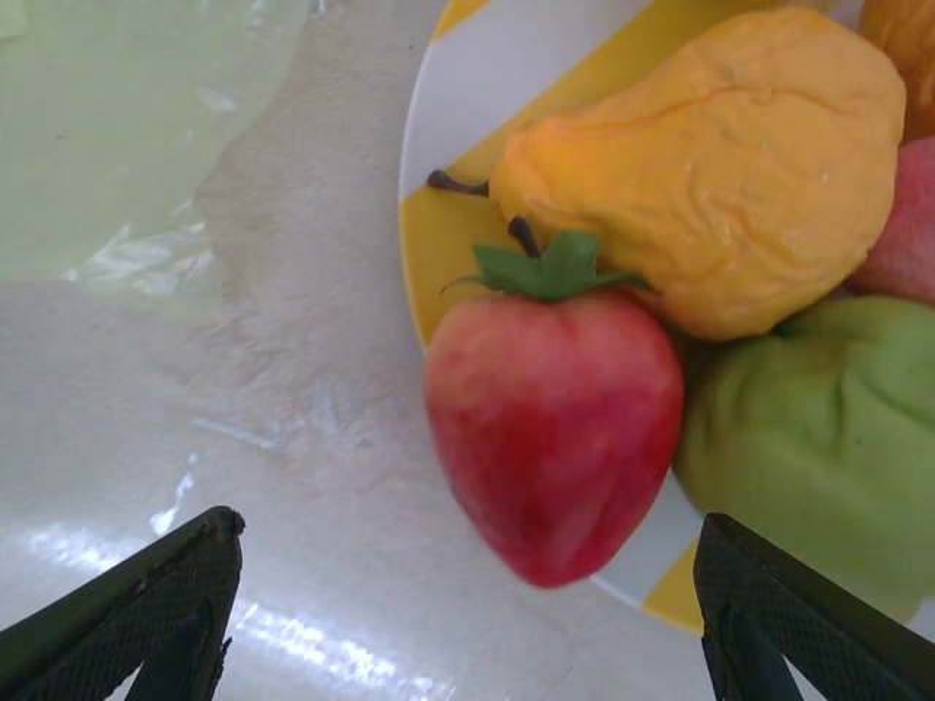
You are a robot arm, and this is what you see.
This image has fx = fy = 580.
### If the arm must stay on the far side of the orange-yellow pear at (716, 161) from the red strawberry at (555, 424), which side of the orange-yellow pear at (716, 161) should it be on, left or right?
Right.

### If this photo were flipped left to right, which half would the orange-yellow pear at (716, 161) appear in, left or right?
Left.

